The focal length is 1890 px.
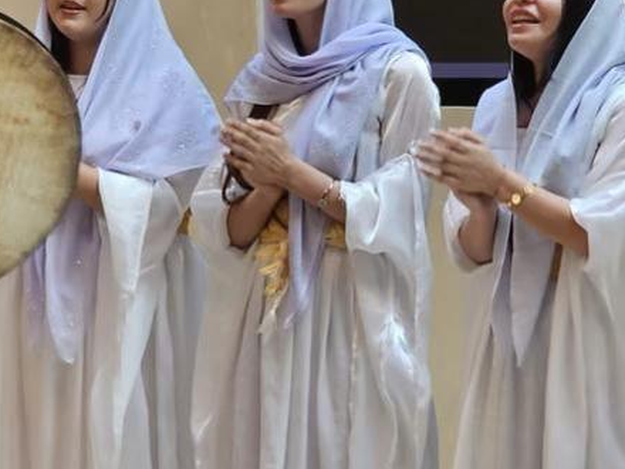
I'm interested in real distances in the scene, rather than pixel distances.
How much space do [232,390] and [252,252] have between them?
13.0 inches

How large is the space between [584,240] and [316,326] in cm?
68

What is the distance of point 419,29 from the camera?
5633 millimetres

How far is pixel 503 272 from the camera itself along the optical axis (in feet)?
13.7

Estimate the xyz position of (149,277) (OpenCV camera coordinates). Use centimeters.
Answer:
(-40, 11, 465)

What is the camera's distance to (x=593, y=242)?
3.97 m

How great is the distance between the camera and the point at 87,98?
460 cm

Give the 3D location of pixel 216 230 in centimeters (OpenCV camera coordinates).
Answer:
(-22, -1, 439)

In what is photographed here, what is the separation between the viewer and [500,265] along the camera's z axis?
4.17m

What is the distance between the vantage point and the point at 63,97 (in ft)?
12.3

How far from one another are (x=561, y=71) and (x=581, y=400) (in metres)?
0.71

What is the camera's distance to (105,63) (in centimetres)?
463

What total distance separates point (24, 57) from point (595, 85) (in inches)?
49.0

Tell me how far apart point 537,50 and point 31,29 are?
6.69ft

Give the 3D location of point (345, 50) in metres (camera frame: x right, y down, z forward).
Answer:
(0.08, -0.42, 4.28)

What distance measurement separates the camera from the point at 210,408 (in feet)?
14.5

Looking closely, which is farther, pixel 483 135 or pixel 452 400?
pixel 452 400

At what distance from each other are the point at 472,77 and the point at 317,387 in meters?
1.53

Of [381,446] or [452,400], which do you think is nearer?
[381,446]

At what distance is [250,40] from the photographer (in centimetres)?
554

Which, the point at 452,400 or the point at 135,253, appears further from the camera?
the point at 452,400
